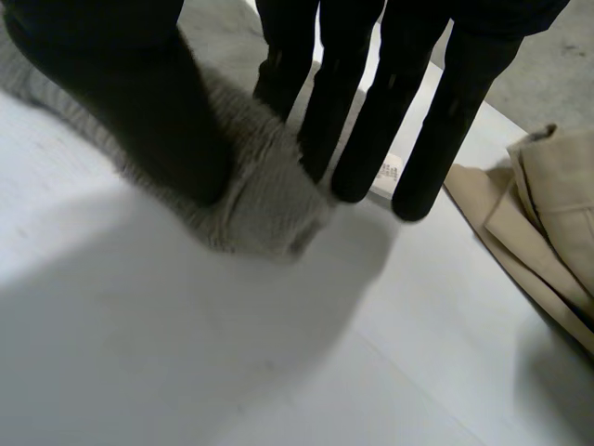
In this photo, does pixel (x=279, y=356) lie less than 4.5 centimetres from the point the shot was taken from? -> no
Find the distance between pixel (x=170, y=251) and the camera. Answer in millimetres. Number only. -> 112
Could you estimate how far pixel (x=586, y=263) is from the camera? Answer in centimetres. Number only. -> 17.9
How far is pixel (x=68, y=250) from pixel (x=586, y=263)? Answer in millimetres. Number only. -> 221
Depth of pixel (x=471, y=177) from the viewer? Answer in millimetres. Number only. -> 228
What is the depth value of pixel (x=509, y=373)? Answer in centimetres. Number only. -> 14.6
